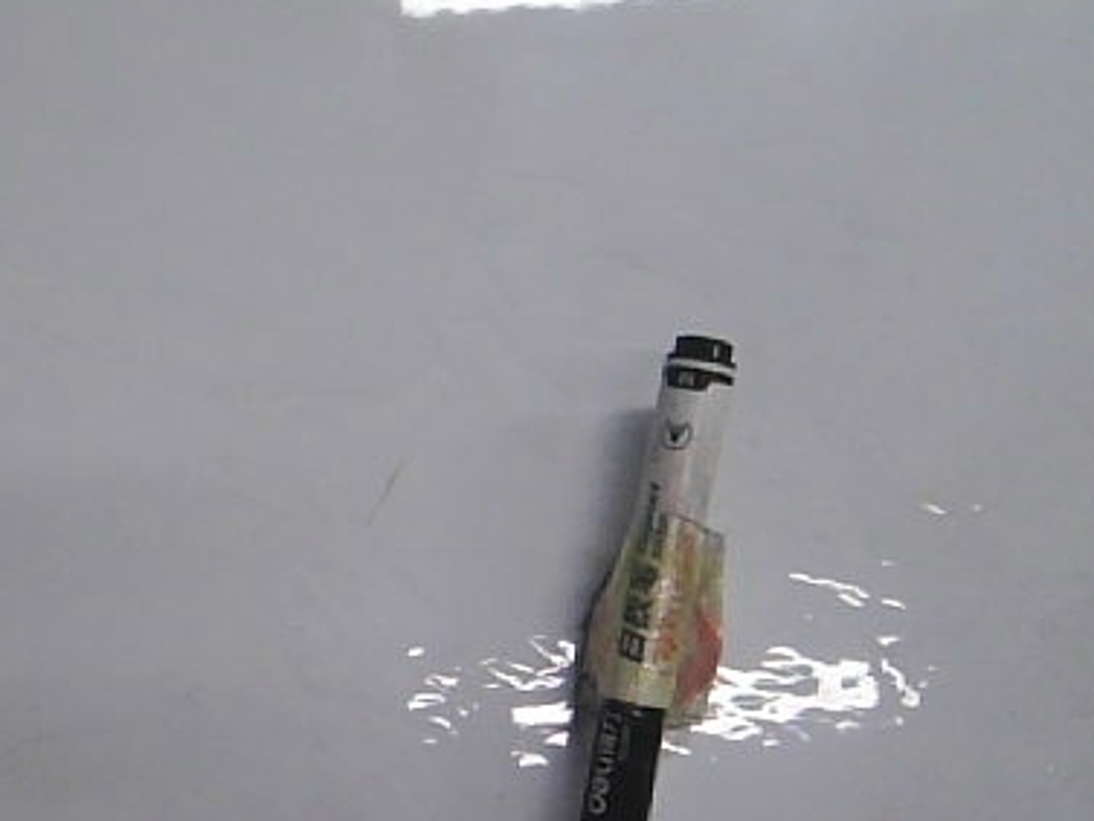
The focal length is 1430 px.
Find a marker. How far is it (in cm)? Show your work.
Position in the image: (642, 630)
Opposite edges: (590, 642), (685, 659)
Size in the image = sqrt((685 - 590)**2 + (659 - 642)**2) = 97 px
Real size ~ 2.0 cm
Distance = focal length * real size / size in the image = 1430 * 2.0 / 97 = 29.5 cm
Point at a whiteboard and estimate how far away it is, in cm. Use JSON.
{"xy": [62, 355], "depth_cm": 32.5}
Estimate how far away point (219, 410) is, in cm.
32.6
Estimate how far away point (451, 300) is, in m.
0.331
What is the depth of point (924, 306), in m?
0.336
